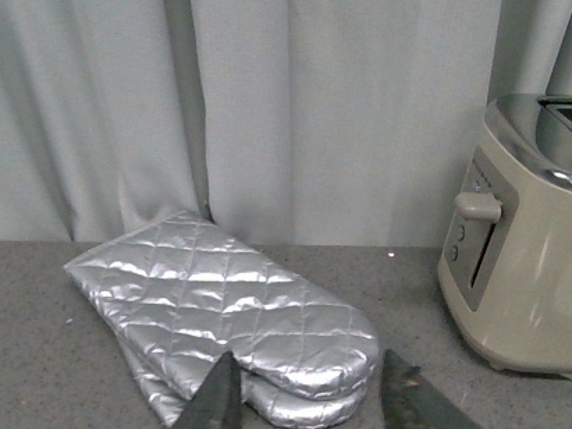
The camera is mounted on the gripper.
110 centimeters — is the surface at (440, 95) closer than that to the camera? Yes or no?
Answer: yes
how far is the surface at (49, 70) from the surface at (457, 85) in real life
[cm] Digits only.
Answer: 37.4
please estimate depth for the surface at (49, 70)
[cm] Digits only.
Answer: 51.1
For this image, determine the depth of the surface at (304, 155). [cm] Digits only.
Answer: 56.8
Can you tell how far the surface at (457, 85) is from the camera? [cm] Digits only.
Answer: 52.8
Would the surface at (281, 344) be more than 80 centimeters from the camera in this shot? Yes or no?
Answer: no
